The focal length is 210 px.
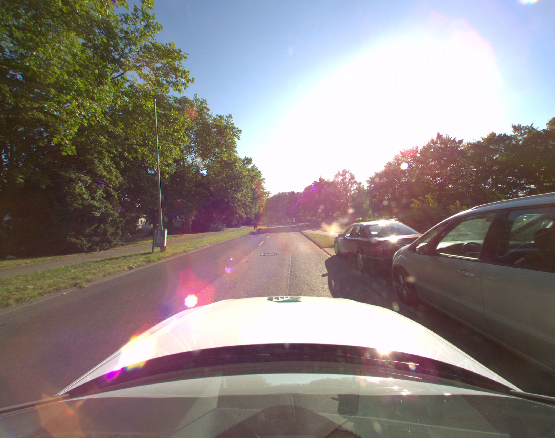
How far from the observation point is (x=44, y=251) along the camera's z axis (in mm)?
12132

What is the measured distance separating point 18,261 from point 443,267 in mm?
16553

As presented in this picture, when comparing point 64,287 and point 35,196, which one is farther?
point 35,196

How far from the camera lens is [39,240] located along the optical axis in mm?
13290

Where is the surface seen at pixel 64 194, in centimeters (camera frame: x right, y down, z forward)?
(-1525, -161, 1459)

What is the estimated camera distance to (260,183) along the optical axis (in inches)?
2235

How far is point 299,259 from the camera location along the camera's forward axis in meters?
8.57

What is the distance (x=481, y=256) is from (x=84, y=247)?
57.0ft

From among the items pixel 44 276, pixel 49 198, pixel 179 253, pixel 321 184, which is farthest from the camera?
pixel 321 184

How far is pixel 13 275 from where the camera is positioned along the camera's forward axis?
720cm

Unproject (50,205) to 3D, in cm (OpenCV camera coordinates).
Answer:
(-1459, -77, 1310)

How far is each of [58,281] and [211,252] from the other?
20.3 feet

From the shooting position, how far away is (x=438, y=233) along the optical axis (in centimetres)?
293

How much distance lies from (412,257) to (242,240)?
1610 centimetres

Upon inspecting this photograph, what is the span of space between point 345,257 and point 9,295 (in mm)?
9401

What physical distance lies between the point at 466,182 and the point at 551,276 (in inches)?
1397

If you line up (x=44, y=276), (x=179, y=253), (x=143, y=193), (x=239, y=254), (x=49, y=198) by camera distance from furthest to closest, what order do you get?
(x=143, y=193), (x=49, y=198), (x=179, y=253), (x=239, y=254), (x=44, y=276)

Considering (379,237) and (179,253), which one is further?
(179,253)

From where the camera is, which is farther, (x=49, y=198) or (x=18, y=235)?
(x=49, y=198)

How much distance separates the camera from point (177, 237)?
27.1 m

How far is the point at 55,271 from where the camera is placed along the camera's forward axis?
6.82 metres

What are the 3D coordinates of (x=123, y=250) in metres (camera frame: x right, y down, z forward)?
(-10.44, 2.16, 13.70)

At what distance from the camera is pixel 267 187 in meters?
57.5
